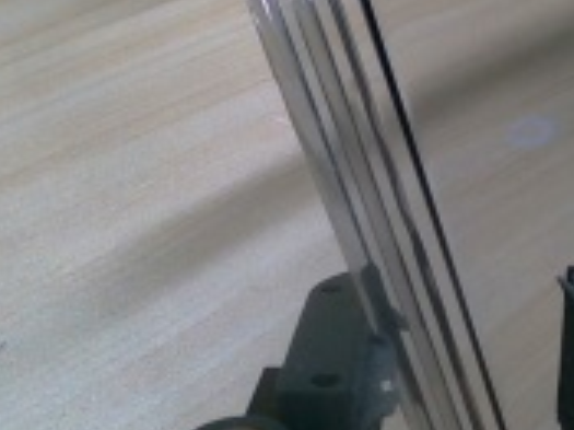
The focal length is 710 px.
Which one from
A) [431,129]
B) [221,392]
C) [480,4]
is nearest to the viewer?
[221,392]

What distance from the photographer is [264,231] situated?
16.5 cm

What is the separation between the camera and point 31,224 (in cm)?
15.5

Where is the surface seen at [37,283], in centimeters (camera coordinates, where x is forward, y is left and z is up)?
(14.9, 4.8, -1.4)

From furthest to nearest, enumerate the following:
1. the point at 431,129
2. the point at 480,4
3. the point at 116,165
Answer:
the point at 480,4 → the point at 431,129 → the point at 116,165

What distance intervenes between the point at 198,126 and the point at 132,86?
0.69 inches

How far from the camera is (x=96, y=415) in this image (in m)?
0.139

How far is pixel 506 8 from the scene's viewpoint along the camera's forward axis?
0.713 feet

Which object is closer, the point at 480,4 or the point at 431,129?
the point at 431,129

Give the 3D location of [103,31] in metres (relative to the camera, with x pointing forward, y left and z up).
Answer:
(0.182, 0.042, 0.043)

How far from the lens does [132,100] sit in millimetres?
175

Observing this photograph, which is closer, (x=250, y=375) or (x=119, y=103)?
(x=250, y=375)

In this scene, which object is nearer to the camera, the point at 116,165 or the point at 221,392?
the point at 221,392

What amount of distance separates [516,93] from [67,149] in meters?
0.121

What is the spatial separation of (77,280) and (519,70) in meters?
0.136

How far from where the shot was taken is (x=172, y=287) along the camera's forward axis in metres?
0.154

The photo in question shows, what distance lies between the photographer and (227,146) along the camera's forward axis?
174 millimetres

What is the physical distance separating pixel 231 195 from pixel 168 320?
0.033 m

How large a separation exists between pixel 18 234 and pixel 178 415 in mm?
49

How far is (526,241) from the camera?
0.585 ft

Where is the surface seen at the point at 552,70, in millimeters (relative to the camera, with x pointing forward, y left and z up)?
(210, -80, 44)

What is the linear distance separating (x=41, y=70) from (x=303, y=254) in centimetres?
7.2

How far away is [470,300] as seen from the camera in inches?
6.51
